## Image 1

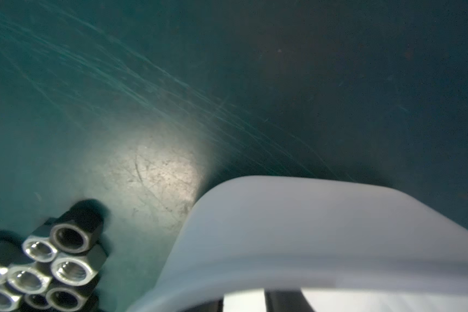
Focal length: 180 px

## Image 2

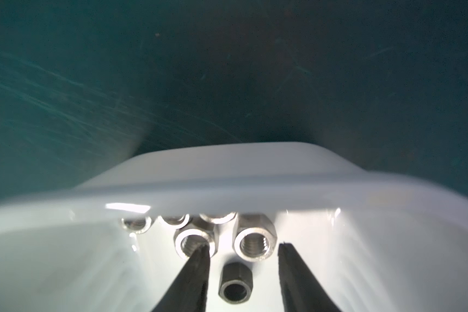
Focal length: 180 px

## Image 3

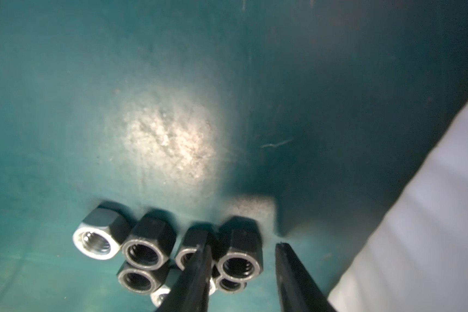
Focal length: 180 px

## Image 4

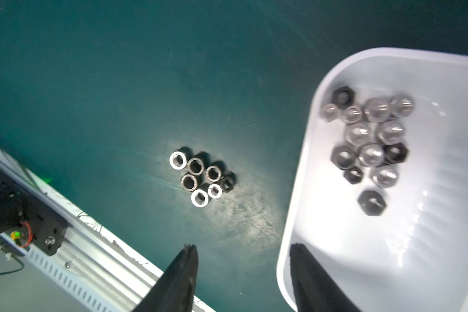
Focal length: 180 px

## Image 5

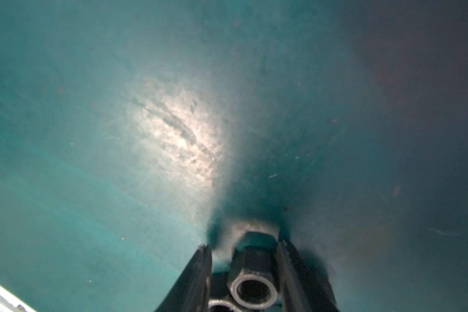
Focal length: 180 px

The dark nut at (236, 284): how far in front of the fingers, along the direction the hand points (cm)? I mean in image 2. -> 0.7 cm.
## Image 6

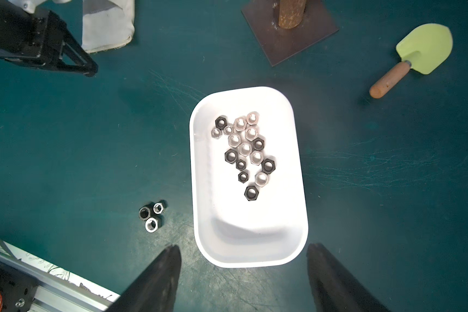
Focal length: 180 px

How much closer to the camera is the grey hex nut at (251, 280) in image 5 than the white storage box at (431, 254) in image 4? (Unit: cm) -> 11.1 cm.
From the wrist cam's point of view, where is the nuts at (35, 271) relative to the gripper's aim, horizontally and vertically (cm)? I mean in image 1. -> Left by 12.3 cm, down by 1.8 cm.
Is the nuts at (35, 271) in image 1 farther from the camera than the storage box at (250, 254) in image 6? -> No.
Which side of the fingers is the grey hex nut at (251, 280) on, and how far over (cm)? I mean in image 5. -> Right by 0.5 cm.
